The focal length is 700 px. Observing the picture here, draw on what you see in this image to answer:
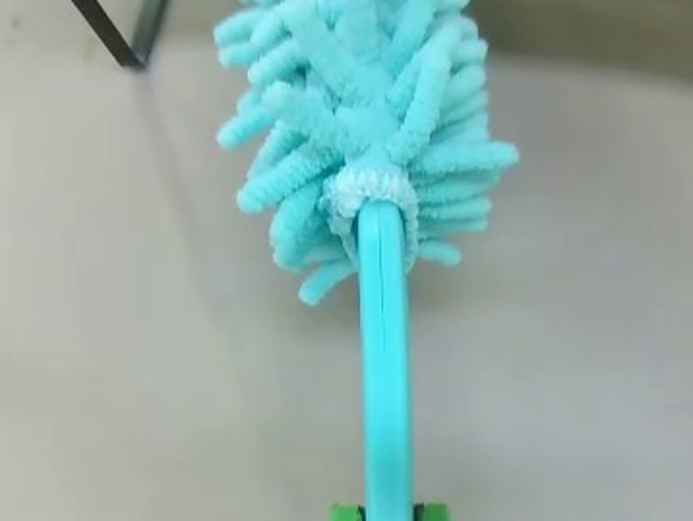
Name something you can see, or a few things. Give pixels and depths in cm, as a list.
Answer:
- duster [359, 76]: 14.3 cm

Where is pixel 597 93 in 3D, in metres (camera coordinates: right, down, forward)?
(0.116, -0.080, 0.307)

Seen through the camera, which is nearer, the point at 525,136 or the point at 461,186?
the point at 461,186

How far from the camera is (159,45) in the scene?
341 millimetres

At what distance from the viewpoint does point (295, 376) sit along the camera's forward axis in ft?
0.94

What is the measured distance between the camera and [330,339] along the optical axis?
0.29m

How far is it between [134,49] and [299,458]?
0.22 m

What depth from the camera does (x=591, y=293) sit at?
283 mm

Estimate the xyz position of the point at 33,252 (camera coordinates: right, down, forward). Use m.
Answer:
(-0.152, -0.006, 0.317)

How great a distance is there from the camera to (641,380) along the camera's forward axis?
271 millimetres

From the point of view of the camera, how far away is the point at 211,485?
10.97 inches

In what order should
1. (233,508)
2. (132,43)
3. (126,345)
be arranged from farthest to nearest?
(132,43), (126,345), (233,508)

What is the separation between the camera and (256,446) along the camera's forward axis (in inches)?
11.07

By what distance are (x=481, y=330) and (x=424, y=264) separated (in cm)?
3.7

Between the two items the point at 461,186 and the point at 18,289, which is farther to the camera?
the point at 18,289

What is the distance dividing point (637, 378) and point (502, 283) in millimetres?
70

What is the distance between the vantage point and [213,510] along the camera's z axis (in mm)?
276

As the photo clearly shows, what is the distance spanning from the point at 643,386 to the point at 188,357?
0.19 meters
